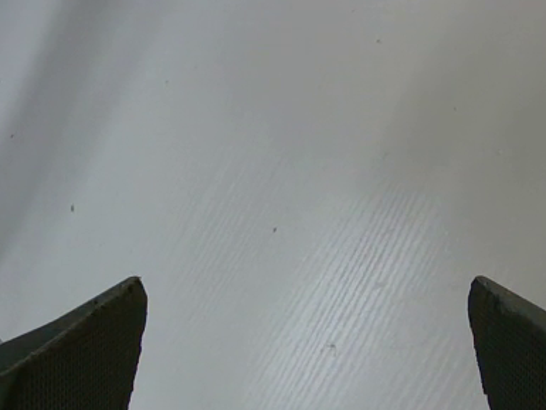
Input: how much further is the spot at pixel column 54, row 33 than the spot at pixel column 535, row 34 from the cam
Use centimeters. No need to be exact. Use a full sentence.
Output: The spot at pixel column 54, row 33 sits deeper in the scene than the spot at pixel column 535, row 34, by 19 cm.
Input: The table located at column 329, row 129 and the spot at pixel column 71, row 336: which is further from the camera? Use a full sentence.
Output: Comparing the spot at pixel column 71, row 336 and the table located at column 329, row 129, the more distant object is the table located at column 329, row 129.
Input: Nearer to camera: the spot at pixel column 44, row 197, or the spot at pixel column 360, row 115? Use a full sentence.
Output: Of the spot at pixel column 44, row 197 and the spot at pixel column 360, row 115, the shallower in depth is the spot at pixel column 360, row 115.
